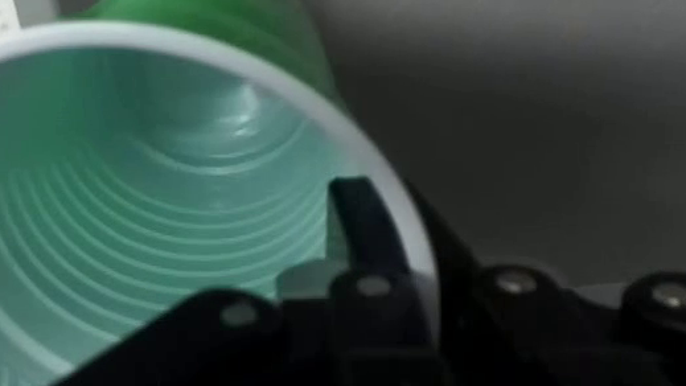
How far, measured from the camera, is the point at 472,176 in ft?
0.936

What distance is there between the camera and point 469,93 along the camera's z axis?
0.275 m

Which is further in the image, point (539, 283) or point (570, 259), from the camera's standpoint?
point (570, 259)

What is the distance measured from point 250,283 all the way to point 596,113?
0.126 metres

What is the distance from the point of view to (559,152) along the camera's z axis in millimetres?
283

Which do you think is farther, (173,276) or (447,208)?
(447,208)

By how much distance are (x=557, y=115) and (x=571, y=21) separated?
0.027 metres

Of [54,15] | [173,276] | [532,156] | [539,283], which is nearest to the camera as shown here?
[539,283]

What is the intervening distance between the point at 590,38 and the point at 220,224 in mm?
117

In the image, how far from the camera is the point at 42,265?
0.185 metres

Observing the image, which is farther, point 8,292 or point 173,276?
point 173,276

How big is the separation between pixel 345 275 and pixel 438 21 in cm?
14.5

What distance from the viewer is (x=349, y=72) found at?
0.271m

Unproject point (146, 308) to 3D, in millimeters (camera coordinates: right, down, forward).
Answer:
(-39, 23, 191)

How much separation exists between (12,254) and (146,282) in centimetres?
2.9

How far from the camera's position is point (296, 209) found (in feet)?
0.700

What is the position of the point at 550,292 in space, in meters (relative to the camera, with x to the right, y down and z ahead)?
(0.027, 0.013, 0.134)

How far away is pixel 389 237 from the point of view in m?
0.149

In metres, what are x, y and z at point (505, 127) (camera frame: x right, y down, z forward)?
(0.044, -0.019, 0.279)

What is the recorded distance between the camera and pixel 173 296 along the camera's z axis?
195 mm

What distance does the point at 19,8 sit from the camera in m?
0.256

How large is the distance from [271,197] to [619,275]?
0.415 feet

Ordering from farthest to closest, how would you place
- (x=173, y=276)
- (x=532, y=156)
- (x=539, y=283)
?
(x=532, y=156) → (x=173, y=276) → (x=539, y=283)
